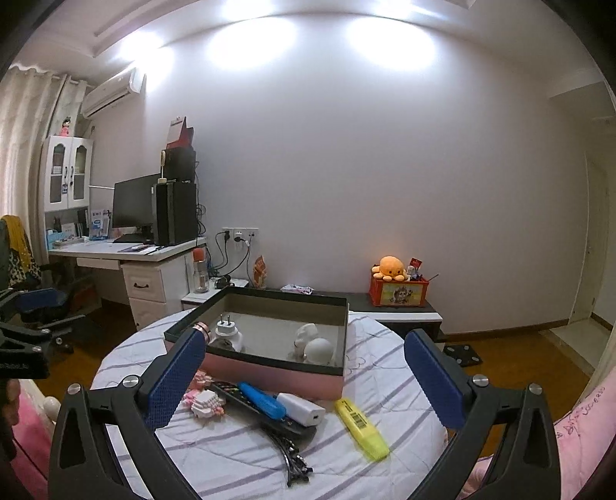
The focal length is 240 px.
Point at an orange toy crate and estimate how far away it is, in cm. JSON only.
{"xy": [392, 294], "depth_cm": 127.6}
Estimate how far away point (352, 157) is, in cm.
131.4
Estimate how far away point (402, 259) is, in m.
1.437
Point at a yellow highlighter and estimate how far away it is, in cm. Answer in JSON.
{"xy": [369, 438], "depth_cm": 20.0}
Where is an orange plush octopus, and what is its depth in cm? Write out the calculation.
Position in the image: (390, 268)
Endpoints: (389, 256), (389, 281)
Span in pixels = 281 - 256 = 25 px
Actual span ≈ 14.0 cm
Distance from the camera = focal length × actual span / span in pixels = 240 × 14.0 / 25 = 134.4 cm
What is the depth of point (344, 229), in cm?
142.7
